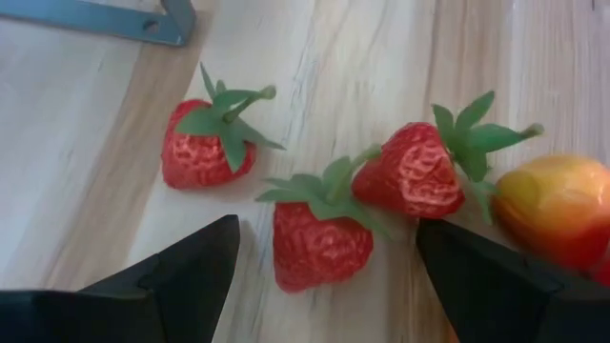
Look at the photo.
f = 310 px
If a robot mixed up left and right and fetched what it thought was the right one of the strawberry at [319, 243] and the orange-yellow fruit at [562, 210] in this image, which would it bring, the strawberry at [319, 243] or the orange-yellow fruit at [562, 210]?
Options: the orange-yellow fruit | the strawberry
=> the strawberry
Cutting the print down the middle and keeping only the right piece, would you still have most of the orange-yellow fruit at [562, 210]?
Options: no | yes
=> yes
